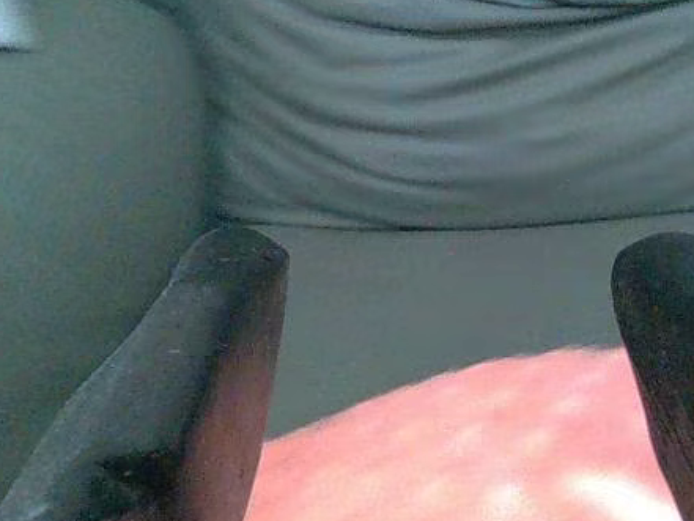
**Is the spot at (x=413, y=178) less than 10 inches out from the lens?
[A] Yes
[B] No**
[B]

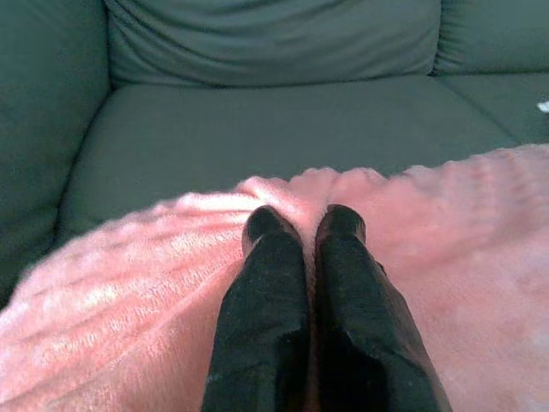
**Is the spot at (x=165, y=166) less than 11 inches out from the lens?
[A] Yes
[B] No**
[B]

